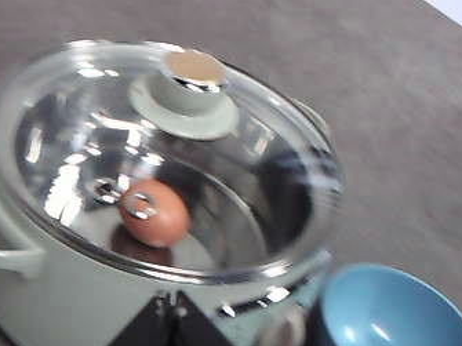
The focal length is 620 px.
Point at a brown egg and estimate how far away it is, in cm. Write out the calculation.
Position in the image: (155, 215)
Endpoints: (129, 188), (180, 239)
Apparent size = √((180 − 129)² + (239 − 188)²) = 72 px
True size ≈ 5.2 cm
Depth = focal length × true size / apparent size = 620 × 5.2 / 72 = 44.8 cm
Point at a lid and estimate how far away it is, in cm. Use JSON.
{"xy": [97, 119], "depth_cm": 46.8}
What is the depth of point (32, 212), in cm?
34.1
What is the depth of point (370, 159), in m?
0.703
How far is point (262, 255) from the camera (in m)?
0.480
